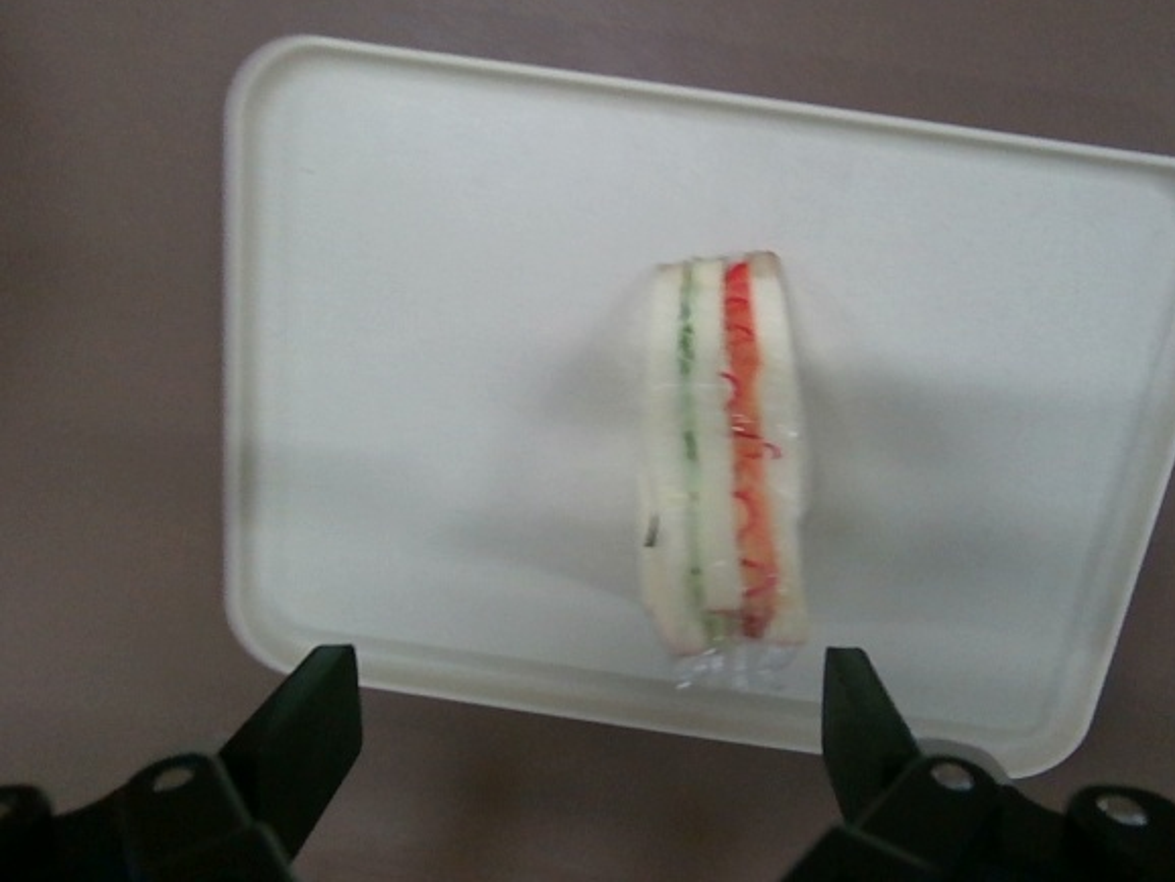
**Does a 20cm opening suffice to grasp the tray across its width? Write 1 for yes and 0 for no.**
0

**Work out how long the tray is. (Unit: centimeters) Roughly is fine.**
I'd say 39cm.

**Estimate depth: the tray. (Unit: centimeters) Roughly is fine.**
I'd estimate 32cm.

